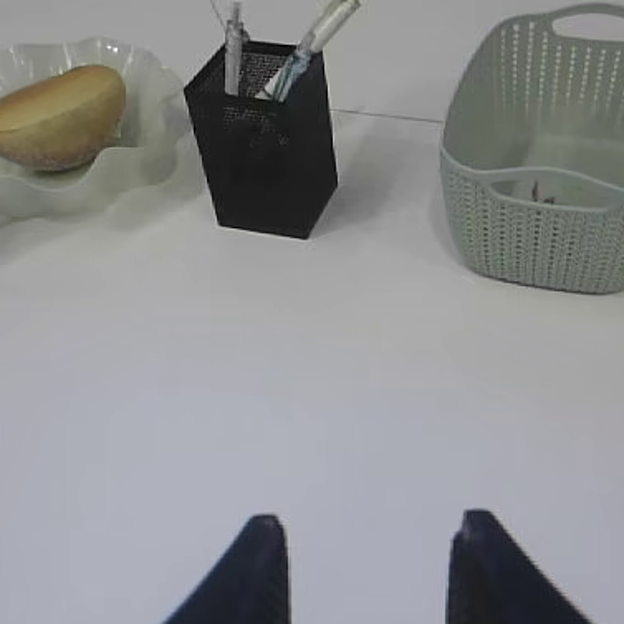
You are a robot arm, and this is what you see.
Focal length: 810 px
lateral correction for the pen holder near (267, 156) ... Left: 56 mm.
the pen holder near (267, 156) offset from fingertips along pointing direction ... 444 mm.
